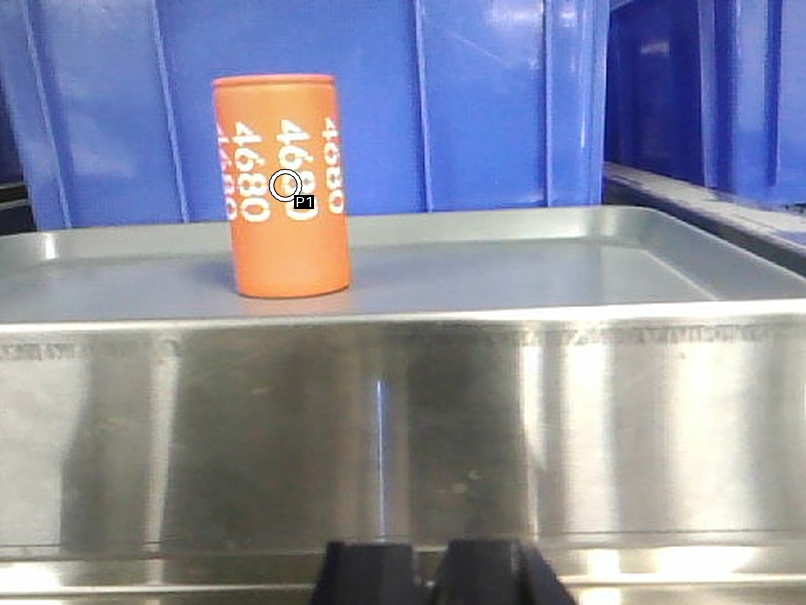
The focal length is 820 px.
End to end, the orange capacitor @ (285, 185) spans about 8.2 centimetres.
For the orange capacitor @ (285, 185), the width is 4.6 centimetres.
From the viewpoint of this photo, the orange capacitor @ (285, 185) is 30.6 centimetres away.
